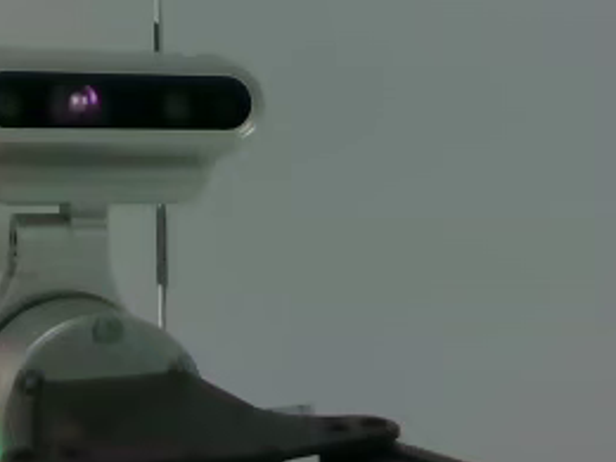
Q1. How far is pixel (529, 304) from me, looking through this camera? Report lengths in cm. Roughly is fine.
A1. 81 centimetres

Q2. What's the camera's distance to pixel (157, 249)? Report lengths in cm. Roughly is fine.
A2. 77 centimetres

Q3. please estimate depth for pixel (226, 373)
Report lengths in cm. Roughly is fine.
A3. 79 centimetres

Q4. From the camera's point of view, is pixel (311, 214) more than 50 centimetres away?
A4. yes

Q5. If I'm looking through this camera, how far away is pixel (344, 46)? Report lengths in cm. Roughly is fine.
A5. 76 centimetres

